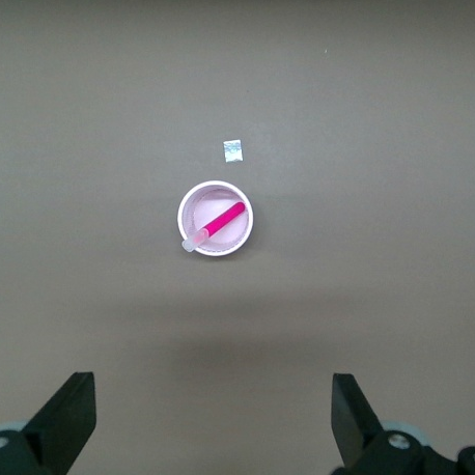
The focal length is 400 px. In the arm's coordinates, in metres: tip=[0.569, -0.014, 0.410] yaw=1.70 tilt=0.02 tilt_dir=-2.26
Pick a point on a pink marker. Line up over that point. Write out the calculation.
Pink marker: at (215, 225)
Where the gripper would land: (238, 253)
Offset right in the picture ≈ -0.029 m
Offset up in the picture ≈ 0.044 m
Picture right, in the arm's axes = (cos(yaw), sin(yaw)) = (cos(1.70), sin(1.70)) = (-0.129, 0.992)
Picture up, in the arm's axes = (-sin(yaw), cos(yaw)) = (-0.992, -0.129)
Move = offset right × picture right + offset up × picture up = -0.029 × (-0.129, 0.992) + 0.044 × (-0.992, -0.129) = (-0.040, -0.034) m
Goal = tip + move = (0.569, -0.014) + (-0.040, -0.034) = (0.529, -0.048) m
Length of the move = √((-0.040)² + (-0.034)²) = 0.052 m
Already lined up (within 0.02 m)? 0.052 ≥ 0.02, so no
